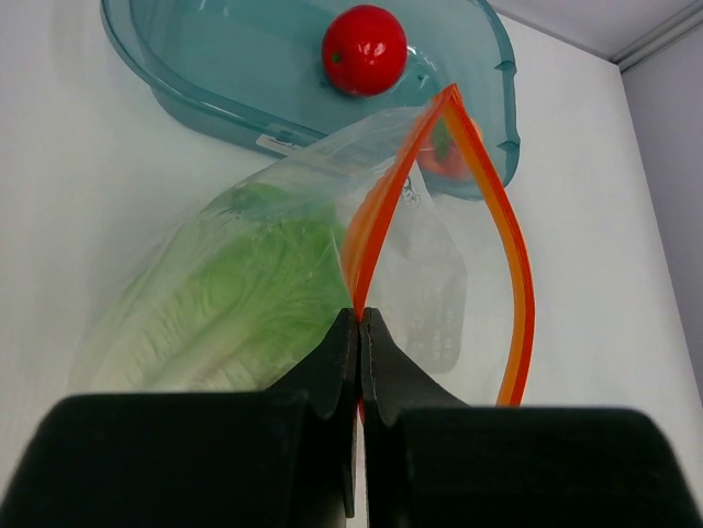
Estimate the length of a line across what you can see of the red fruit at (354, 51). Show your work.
True size ≈ 8.1 cm
Edge pixels: (322, 51), (406, 51)
Size in the image = 406 - 322 = 84 px
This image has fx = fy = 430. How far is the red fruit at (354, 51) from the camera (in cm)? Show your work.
Depth = focal length * true size / size in the image = 430 * 8.1 / 84 = 41.5 cm
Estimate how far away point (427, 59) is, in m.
0.505
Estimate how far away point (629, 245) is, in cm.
62.0
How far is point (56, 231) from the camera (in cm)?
29.5
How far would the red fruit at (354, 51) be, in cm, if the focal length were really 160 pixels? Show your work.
Depth = focal length * true size / size in the image = 160 * 8.1 / 84 = 15.4 cm
